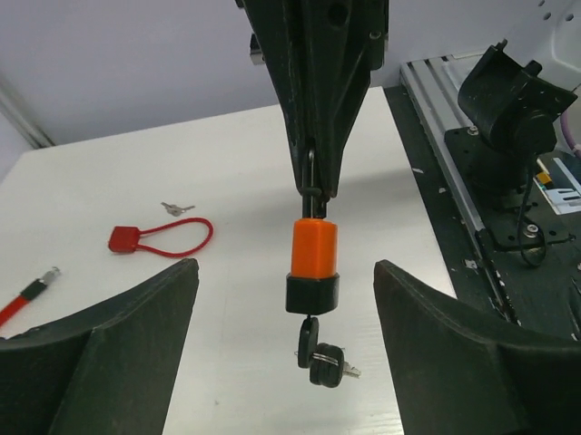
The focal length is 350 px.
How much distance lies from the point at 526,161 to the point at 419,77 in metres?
0.30

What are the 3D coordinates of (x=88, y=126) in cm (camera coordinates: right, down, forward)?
(-41.6, -19.7, 71.4)

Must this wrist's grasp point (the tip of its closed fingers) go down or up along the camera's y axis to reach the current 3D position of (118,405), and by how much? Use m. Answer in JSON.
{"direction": "down", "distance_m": 0.023}

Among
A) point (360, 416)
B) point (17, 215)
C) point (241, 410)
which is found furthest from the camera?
point (17, 215)

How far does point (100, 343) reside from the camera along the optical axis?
0.235 ft

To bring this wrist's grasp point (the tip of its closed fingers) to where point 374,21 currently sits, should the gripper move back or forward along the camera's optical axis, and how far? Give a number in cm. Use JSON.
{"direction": "forward", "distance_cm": 1.9}

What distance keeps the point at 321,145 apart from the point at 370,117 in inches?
16.69

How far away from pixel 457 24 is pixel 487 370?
0.68m

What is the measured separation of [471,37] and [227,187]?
49.4cm

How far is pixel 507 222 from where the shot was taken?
0.38 metres

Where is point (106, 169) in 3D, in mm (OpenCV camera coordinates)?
(-316, -92, 597)

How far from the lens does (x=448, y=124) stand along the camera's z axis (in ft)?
1.66

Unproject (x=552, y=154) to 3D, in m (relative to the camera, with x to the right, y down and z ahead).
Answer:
(0.327, -0.086, 0.439)

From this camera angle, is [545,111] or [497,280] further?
[497,280]

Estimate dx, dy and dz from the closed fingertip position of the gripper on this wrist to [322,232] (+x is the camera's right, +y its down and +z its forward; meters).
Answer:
(0.017, -0.014, 0.008)

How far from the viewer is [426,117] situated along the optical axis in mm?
527

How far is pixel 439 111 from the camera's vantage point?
1.736 ft

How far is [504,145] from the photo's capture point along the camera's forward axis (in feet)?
1.11

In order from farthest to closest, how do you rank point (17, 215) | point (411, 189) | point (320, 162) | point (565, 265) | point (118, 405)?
point (17, 215) > point (411, 189) > point (565, 265) > point (320, 162) > point (118, 405)

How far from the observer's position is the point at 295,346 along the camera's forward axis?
0.34 metres

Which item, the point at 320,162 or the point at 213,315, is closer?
the point at 320,162

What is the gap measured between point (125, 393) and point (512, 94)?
1.165 feet

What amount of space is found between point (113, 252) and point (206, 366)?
0.726 feet

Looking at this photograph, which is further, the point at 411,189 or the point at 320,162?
the point at 411,189

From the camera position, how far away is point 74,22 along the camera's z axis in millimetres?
568

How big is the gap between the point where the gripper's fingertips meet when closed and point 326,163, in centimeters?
5.3

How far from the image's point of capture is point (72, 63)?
0.62 metres
